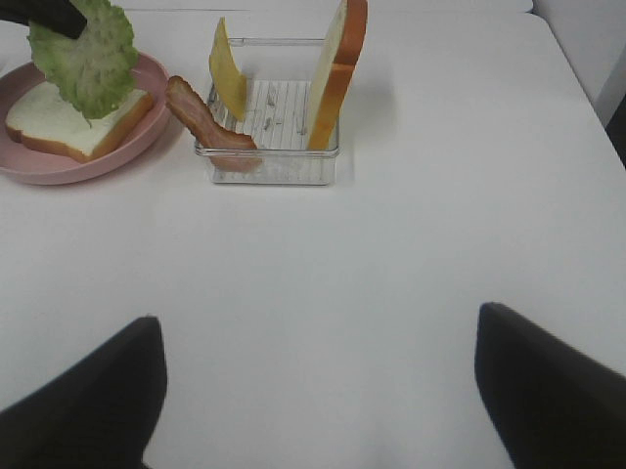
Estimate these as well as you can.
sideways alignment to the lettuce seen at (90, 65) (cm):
left 20.1
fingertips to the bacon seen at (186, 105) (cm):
35.6
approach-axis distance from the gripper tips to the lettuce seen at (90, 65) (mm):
387
